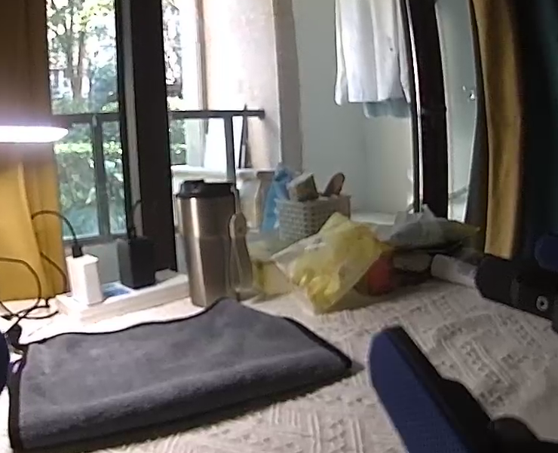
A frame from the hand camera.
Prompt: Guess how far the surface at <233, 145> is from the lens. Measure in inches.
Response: Roughly 102.6 in.

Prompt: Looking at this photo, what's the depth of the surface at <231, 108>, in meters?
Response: Roughly 2.784 m.

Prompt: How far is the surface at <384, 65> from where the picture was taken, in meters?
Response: Roughly 1.919 m.

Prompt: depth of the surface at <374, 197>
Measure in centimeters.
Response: Roughly 284.1 cm.

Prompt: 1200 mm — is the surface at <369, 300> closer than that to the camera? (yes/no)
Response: Yes.

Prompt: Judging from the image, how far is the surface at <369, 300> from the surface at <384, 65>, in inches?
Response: Roughly 62.0 in.

